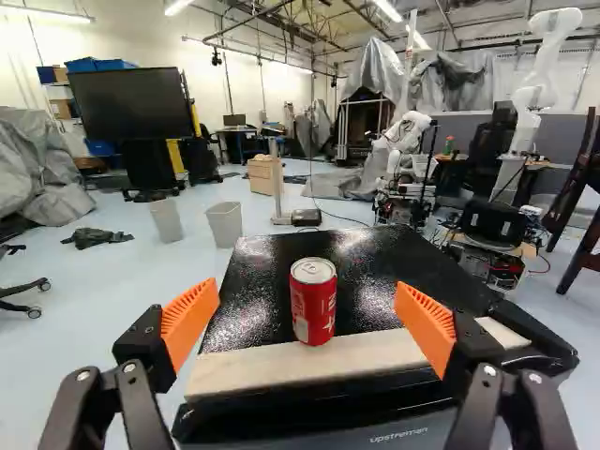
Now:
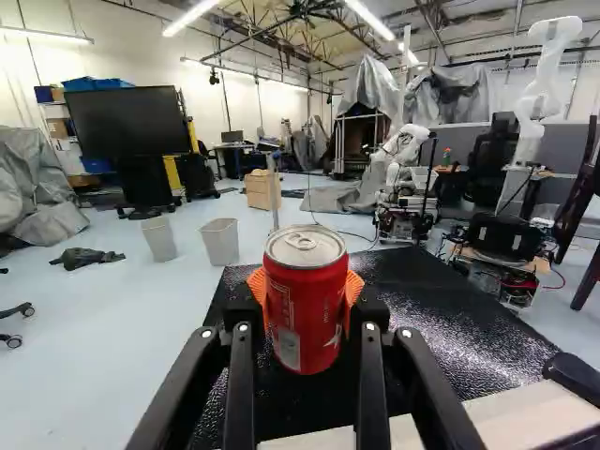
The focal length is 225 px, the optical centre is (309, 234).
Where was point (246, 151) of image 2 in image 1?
[248, 135]
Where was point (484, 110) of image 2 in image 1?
[489, 97]
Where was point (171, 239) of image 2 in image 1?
[177, 221]
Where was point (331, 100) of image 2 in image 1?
[335, 84]
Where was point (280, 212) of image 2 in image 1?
[283, 197]
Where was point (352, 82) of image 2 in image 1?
[358, 64]
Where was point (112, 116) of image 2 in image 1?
[115, 98]
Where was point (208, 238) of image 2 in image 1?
[213, 221]
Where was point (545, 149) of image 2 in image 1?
[541, 139]
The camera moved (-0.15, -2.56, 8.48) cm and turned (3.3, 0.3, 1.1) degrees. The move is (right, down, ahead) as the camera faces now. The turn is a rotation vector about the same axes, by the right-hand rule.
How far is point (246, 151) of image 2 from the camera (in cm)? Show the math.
In image 1: (248, 135)
Lens distortion: small
Corrected for the turn = (248, 135) rotated by (-3.3, -0.3, -1.1) degrees = (246, 151)
Parallax in x = 246 − 246 = 0 px, too small to triangulate
Estimated depth ≈ 652.5 cm
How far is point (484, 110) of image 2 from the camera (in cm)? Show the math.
In image 1: (489, 97)
Lens distortion: small
Corrected for the turn = (489, 97) rotated by (-3.3, -0.3, -1.1) degrees = (479, 111)
Parallax in x = 479 − 484 = -5 px, too small to triangulate
Estimated depth ≈ 325.0 cm
